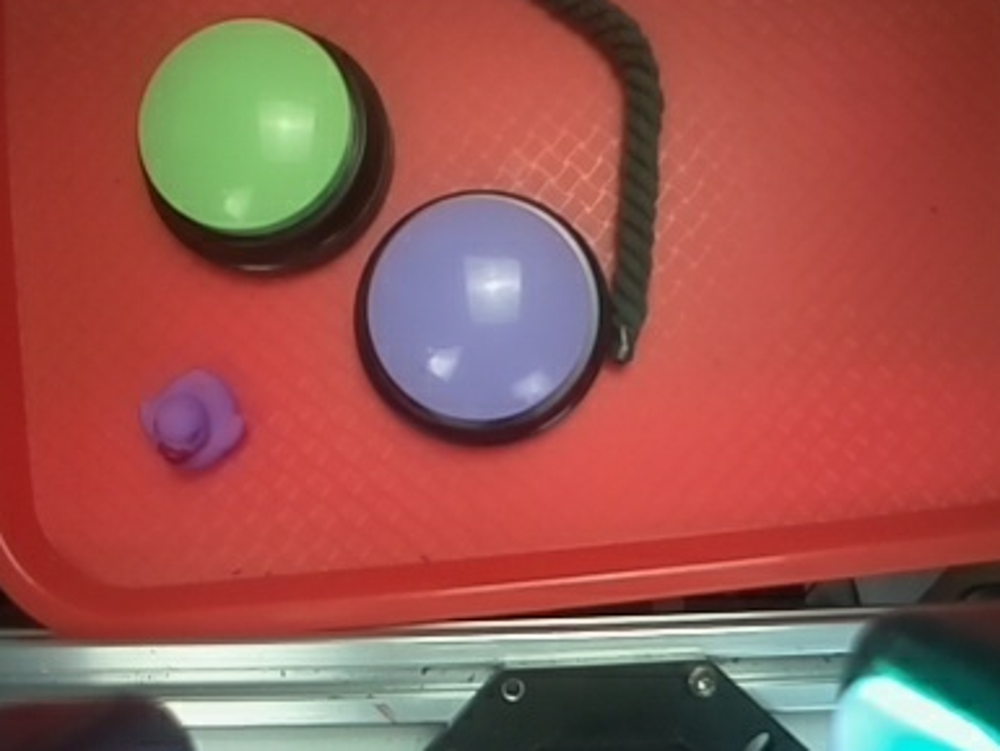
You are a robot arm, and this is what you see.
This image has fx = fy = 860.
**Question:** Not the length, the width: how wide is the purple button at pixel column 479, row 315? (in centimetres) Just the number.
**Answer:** 8.0

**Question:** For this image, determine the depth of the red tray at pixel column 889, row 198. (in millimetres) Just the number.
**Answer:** 311

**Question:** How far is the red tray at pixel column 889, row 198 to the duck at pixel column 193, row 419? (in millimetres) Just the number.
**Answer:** 259

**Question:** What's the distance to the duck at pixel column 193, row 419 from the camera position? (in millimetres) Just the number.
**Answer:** 283

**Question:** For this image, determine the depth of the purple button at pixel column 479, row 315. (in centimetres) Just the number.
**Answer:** 27.4

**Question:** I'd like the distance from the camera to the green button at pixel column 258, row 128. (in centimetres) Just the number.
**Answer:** 27.3

